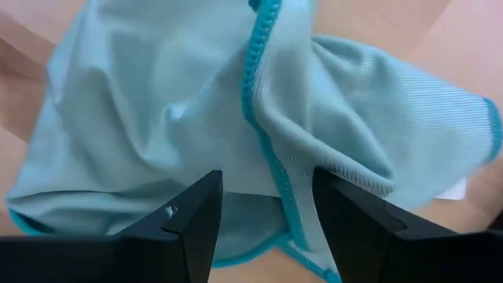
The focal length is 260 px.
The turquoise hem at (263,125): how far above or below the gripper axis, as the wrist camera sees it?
up: 28 millimeters
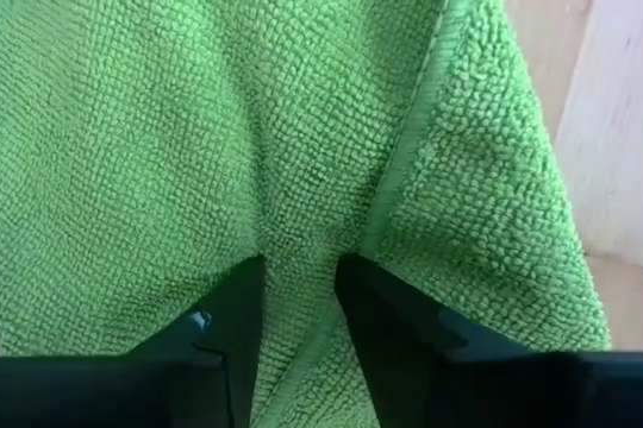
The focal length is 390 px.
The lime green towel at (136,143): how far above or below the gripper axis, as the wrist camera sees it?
up: 37 millimeters
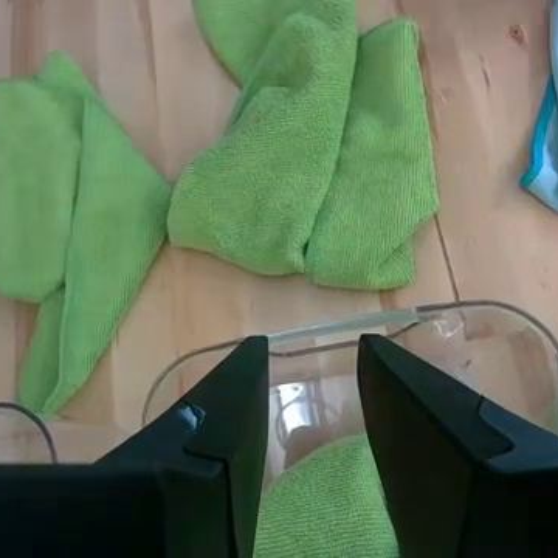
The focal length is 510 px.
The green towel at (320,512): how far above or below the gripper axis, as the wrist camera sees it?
down: 123 millimeters
